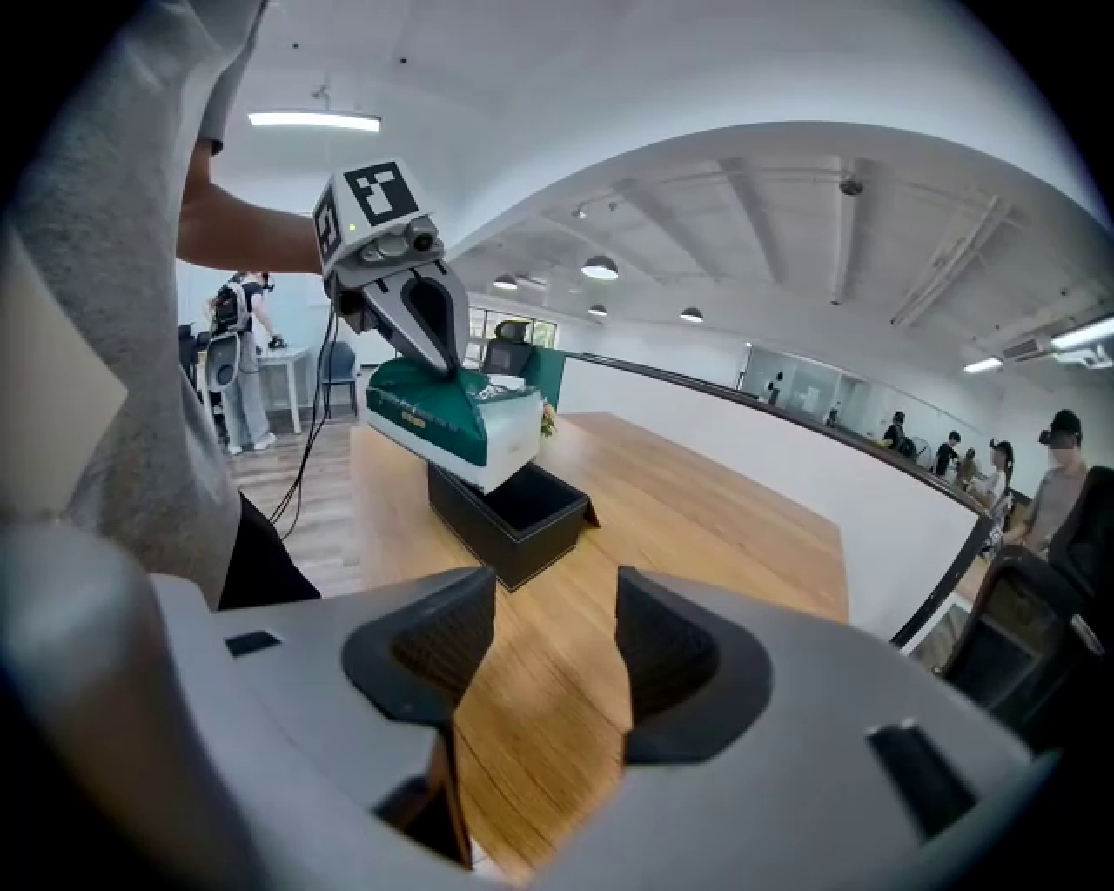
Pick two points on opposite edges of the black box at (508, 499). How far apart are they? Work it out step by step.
Real size ≈ 15.1 cm
Opposite edges: (463, 540), (542, 469)
Size in the image = sqrt((542 - 463)^2 + (540 - 469)^2) = 106 px
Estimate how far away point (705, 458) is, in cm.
89.2
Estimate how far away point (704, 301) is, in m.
5.038
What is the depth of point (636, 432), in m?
1.038
